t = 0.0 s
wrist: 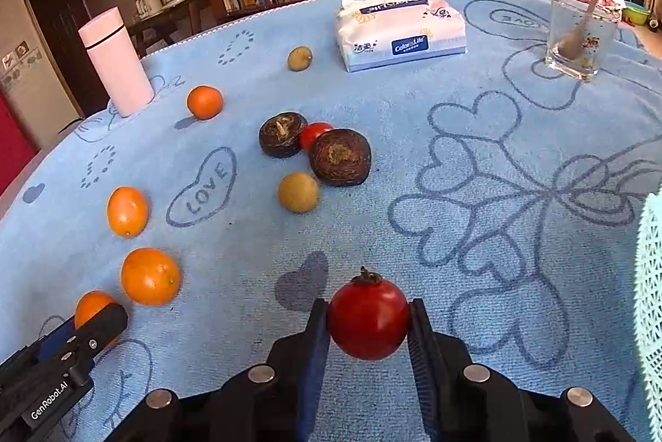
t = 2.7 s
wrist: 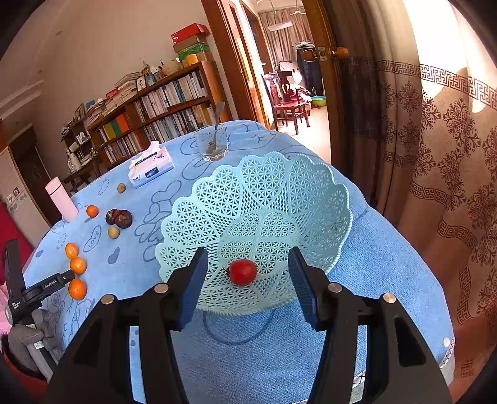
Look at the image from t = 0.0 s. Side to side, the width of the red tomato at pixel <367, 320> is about 1.1 inches.
